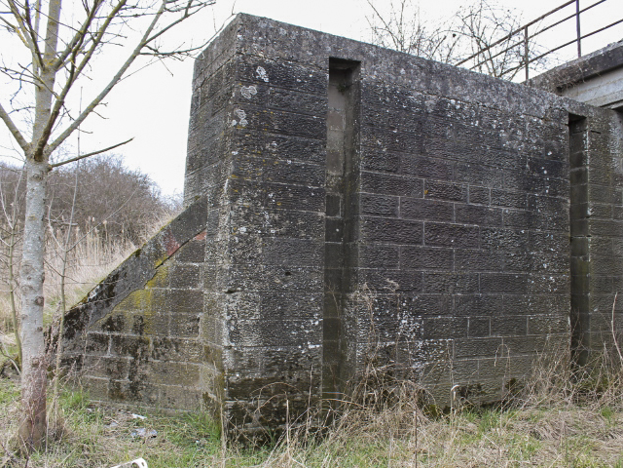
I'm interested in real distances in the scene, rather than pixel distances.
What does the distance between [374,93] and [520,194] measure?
171 centimetres

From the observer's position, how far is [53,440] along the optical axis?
324 centimetres

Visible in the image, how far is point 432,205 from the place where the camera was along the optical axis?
4267mm

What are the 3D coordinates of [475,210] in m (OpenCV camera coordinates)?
(1.43, -0.21, 4.47)

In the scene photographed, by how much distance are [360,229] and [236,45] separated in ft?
5.34

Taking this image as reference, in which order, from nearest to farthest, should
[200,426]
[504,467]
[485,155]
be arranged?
1. [504,467]
2. [200,426]
3. [485,155]

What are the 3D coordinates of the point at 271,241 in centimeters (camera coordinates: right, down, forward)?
(-29, 5, 368)

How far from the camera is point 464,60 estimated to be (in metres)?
7.92

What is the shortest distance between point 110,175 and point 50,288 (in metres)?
12.5

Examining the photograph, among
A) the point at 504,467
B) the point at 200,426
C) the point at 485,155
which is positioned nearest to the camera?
the point at 504,467

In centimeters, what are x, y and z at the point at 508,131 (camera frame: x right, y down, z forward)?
(181, -94, 470)

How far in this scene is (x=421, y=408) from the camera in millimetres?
4035

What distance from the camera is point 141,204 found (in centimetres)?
1831

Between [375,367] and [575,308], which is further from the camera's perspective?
[575,308]

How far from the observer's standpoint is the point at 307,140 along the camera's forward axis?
387cm

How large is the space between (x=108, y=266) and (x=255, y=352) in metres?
5.73

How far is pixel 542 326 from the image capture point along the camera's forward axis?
4695 millimetres

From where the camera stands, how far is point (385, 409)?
3647mm

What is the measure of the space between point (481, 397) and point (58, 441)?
324cm

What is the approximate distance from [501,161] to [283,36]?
7.34 feet

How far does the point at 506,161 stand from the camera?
4.66m

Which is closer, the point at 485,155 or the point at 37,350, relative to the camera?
the point at 37,350

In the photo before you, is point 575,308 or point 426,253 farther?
point 575,308
